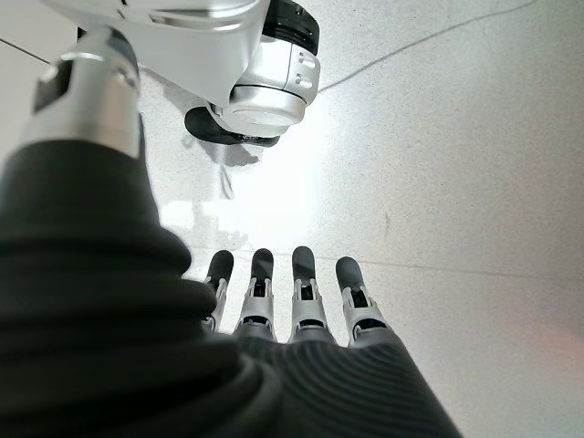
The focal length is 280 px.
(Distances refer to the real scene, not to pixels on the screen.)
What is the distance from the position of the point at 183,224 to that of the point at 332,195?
0.328m

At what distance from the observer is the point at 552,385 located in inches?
29.99

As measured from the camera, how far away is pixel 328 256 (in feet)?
2.134

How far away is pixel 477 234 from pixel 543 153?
0.243 meters

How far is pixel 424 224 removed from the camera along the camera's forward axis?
67.2 centimetres

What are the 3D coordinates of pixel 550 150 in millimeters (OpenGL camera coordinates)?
(652, 125, -690)

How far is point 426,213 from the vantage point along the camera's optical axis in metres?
0.669

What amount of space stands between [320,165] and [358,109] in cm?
14.3

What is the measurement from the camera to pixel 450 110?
647mm

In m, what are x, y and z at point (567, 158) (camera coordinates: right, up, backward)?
(0.697, 0.107, -0.697)

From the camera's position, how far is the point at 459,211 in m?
0.678

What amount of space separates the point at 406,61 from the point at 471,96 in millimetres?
172

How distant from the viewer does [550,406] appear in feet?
2.523

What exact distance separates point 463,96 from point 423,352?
0.602 meters

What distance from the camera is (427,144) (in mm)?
649

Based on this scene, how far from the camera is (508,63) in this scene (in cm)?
65.7

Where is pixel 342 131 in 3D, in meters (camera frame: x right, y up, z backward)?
(0.151, 0.154, -0.621)

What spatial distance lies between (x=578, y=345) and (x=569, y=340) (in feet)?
0.113
